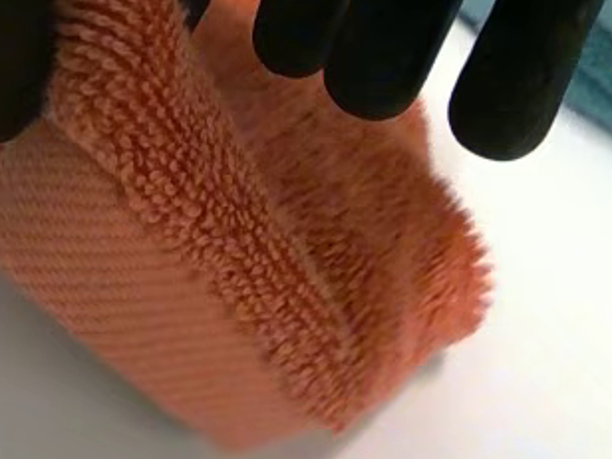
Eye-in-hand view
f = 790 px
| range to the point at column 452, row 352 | 0.173 meters |
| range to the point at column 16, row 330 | 0.128 meters |
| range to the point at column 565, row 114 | 0.277 meters |
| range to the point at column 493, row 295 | 0.191 meters |
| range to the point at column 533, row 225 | 0.221 meters |
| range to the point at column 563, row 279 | 0.212 meters |
